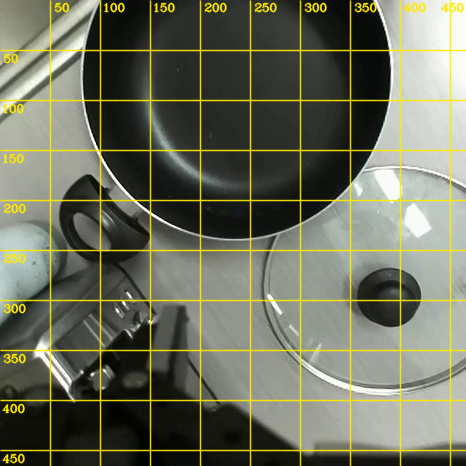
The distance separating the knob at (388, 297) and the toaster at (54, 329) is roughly 31.3 cm.
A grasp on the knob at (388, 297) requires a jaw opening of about 6.0 cm.
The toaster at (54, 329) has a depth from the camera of 48.1 cm.
